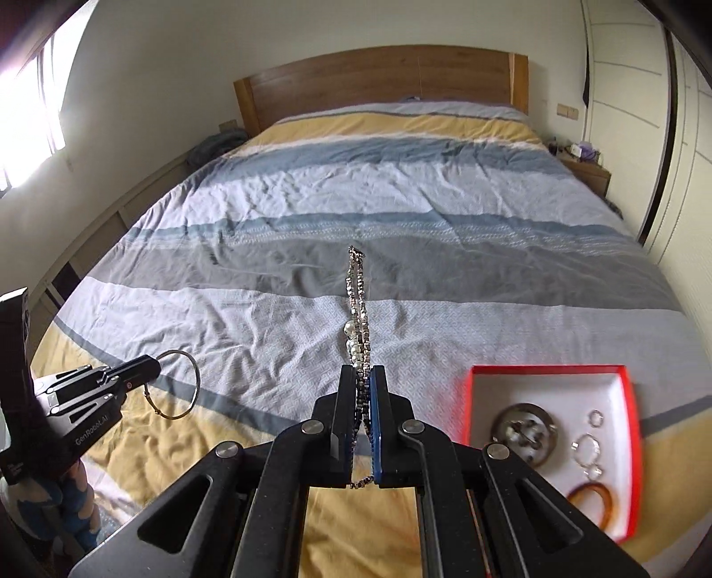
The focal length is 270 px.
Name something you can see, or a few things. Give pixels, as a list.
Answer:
- metal hoop (178, 385)
- dangling silver chain (356, 294)

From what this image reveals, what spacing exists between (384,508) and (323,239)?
43.9 cm

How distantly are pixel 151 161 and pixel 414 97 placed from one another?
170.9 centimetres

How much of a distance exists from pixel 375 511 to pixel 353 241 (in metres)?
0.416

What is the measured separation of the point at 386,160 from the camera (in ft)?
2.589

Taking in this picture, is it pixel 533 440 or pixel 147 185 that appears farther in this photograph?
pixel 147 185

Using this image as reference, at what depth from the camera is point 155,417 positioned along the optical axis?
10.79 inches

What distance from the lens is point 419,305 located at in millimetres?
354

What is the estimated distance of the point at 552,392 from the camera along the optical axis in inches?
9.50

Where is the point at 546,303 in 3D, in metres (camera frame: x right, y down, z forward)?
(0.255, 0.000, 0.320)

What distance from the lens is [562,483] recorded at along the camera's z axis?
17.4cm

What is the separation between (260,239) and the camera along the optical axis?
536 millimetres

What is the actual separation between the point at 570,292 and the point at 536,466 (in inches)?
10.27

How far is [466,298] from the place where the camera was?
0.351 meters

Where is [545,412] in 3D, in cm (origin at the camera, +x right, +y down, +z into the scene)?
(19.0, 11.4, 22.2)

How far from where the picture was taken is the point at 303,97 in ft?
4.408

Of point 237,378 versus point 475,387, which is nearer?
point 475,387

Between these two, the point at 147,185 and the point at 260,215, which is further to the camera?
the point at 147,185
